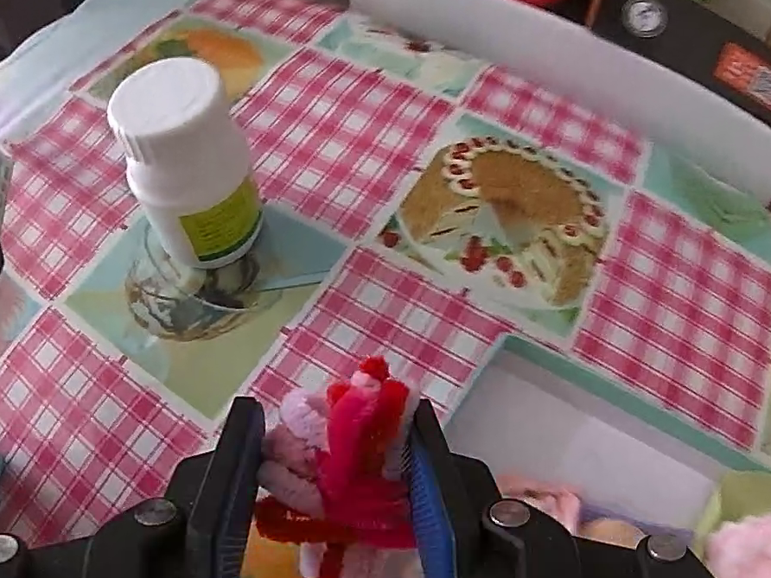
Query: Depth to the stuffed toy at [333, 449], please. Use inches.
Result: Around 3.9 inches
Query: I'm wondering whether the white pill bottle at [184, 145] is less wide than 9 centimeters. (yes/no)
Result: Yes
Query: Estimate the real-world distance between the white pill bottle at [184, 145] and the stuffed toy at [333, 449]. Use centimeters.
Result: Around 14.4 centimeters
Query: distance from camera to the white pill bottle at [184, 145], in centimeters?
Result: Around 20.0 centimeters
